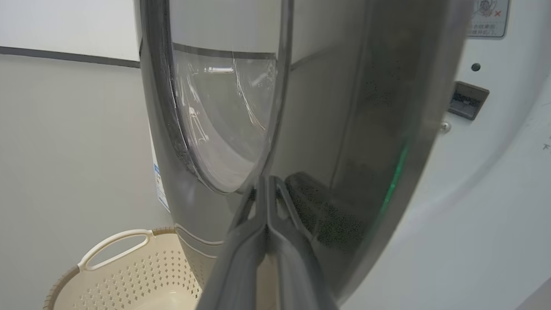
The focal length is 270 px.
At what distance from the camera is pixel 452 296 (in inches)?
8.70

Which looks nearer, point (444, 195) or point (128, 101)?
point (444, 195)

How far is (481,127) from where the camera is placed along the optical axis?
183 millimetres

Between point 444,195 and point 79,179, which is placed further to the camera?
point 79,179

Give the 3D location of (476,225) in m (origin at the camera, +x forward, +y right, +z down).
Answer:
(0.193, 0.135, 0.047)

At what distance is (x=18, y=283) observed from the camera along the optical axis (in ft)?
1.505

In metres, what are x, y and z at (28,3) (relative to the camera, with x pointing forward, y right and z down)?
(1.067, -1.099, -0.671)

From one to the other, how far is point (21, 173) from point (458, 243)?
933mm

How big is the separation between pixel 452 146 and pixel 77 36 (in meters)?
1.570

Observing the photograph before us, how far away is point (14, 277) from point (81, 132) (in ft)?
1.739

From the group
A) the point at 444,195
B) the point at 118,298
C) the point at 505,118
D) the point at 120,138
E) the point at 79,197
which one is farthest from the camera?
the point at 120,138

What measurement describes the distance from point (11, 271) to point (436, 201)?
685mm

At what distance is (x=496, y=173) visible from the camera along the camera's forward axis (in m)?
0.176

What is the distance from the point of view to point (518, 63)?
0.158 meters

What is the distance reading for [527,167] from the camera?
163 millimetres

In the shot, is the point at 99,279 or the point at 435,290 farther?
the point at 99,279

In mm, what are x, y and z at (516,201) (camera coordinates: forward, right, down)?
(172, 145, 28)

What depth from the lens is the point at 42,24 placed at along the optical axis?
1.112 meters

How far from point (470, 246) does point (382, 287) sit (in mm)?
95

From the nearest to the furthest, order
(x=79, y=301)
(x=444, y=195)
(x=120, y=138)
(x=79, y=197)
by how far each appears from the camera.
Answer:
1. (x=444, y=195)
2. (x=79, y=301)
3. (x=79, y=197)
4. (x=120, y=138)

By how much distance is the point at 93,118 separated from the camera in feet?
3.093

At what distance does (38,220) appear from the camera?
0.570 meters

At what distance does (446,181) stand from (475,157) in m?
0.027
